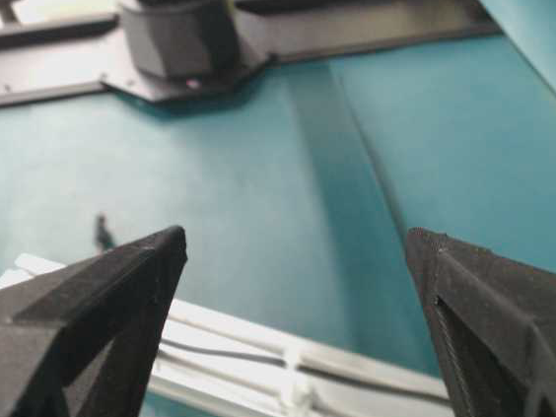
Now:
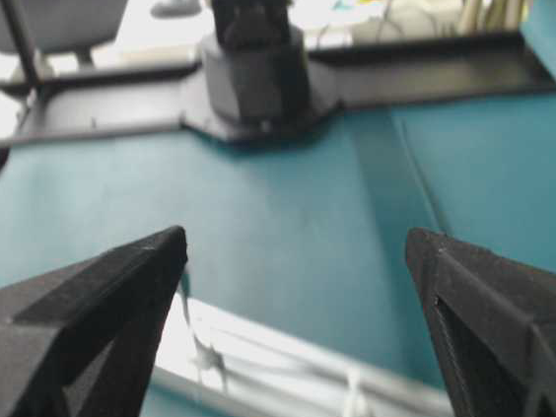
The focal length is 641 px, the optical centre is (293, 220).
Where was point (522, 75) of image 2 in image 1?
[462, 17]
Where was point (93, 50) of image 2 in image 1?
[13, 4]
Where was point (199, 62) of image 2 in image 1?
[118, 17]
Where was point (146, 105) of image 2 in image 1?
[64, 66]
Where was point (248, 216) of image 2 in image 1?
[179, 183]
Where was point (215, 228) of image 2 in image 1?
[144, 198]
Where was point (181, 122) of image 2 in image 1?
[103, 84]
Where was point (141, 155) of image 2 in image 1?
[61, 122]
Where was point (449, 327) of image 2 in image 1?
on the gripper
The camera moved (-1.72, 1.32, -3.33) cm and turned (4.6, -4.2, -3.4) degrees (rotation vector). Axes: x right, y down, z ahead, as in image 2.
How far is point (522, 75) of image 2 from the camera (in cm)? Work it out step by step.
Match in image 1: (462, 17)
Lens distortion: small
Without the rotation = (462, 17) rotated by (-4.6, 4.2, 3.4) degrees = (519, 80)
Shift in y = 80 - 75 = 5 px, too small to triangulate
Estimated depth ≈ 82.4 cm
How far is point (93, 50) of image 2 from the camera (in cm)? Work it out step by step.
Match in image 1: (13, 4)
Lens distortion: small
Without the rotation = (13, 4) rotated by (-4.6, 4.2, 3.4) degrees = (84, 51)
Shift in x = 84 - 93 = -9 px, too small to triangulate
Estimated depth ≈ 159.9 cm
